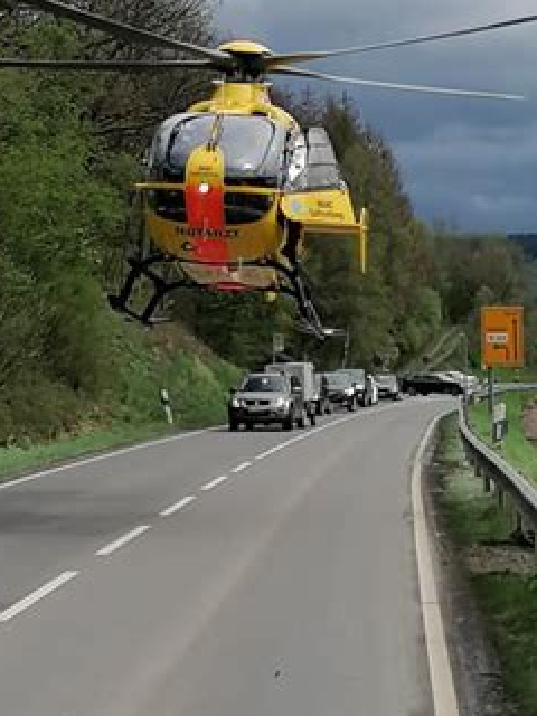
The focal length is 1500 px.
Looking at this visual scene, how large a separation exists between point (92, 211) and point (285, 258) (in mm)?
14627

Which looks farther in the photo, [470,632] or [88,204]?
[88,204]

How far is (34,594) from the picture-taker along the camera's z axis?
40.4 ft

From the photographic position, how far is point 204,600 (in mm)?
12124

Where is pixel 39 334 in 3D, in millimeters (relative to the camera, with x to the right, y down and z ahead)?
(-5638, -571, 36775)

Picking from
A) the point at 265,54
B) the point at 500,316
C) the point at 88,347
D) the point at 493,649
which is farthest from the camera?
the point at 88,347

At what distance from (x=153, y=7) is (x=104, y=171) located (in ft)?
18.5

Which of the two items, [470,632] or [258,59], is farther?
[258,59]

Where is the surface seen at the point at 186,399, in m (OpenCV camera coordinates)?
(-2.94, 1.48, 54.22)

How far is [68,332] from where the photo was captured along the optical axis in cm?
3974

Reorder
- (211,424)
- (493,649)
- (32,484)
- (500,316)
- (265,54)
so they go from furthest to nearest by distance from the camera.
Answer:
(211,424)
(500,316)
(32,484)
(265,54)
(493,649)

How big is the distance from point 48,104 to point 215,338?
1858 inches

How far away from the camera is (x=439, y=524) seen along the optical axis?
1893cm

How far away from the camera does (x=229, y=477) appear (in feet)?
84.5

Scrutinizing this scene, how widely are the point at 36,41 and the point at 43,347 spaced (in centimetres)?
939

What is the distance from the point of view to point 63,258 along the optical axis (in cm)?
3309

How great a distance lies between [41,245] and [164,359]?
26.8m

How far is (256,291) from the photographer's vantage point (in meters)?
19.6

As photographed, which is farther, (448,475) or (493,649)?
(448,475)

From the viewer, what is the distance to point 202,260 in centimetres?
1803

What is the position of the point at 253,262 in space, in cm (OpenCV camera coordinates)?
(-18, -115, 1816)

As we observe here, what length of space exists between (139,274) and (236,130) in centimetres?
216

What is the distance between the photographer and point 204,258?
708 inches
